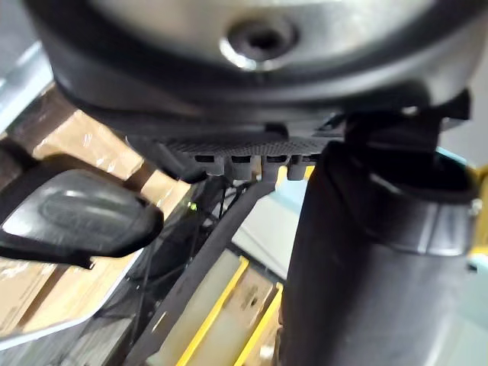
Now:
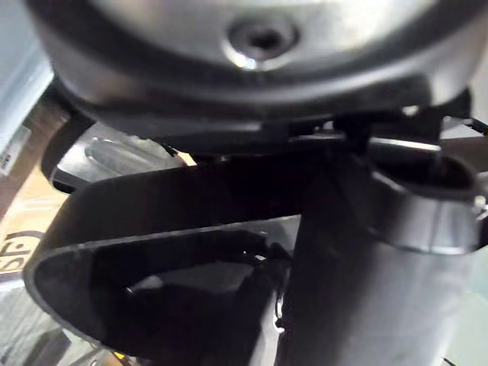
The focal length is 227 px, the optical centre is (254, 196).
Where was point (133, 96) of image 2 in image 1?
on the gripper
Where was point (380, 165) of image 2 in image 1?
on the gripper
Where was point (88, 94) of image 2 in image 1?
on the gripper
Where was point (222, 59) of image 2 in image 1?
moved
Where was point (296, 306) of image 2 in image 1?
on the gripper
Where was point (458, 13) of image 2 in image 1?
on the gripper
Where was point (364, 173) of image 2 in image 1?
on the gripper
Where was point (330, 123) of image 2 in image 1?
on the gripper
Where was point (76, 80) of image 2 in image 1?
on the gripper
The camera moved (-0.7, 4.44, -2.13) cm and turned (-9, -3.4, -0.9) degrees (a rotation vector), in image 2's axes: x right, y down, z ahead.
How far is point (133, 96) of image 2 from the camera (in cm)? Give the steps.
Match in image 1: it moves with the camera, so can't triangulate
Depth ≈ 5.0 cm
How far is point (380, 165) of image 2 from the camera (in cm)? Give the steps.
Match in image 1: it moves with the camera, so can't triangulate
Depth ≈ 4.9 cm
